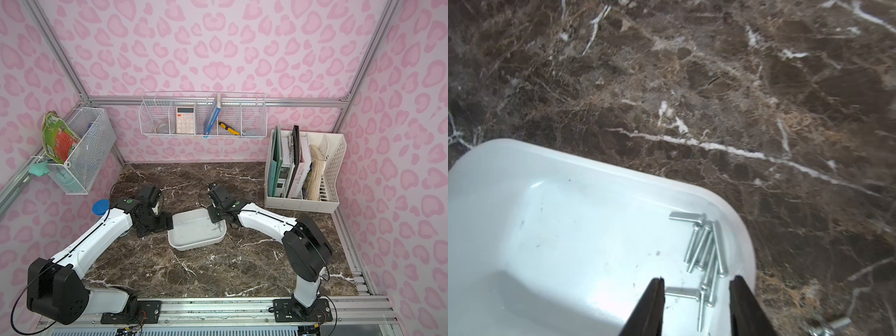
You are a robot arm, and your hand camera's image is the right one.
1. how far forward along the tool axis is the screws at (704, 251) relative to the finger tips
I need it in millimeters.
Roughly 79 mm.
